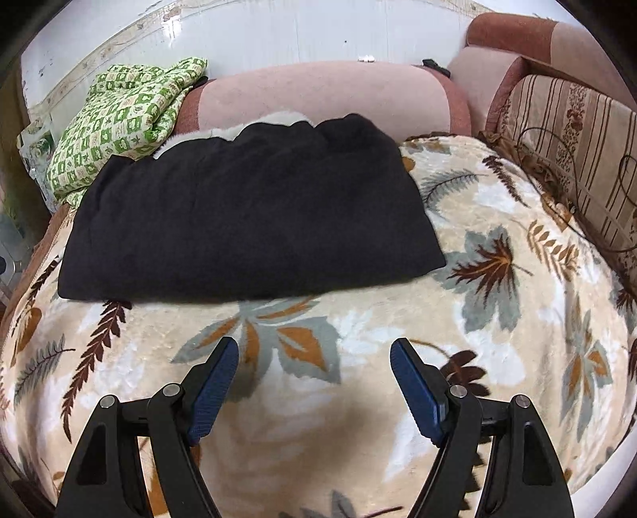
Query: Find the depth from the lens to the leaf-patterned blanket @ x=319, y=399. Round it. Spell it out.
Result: seventeen centimetres
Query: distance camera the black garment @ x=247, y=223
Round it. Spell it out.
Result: nineteen centimetres
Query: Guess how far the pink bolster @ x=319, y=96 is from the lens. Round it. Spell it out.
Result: forty-four centimetres
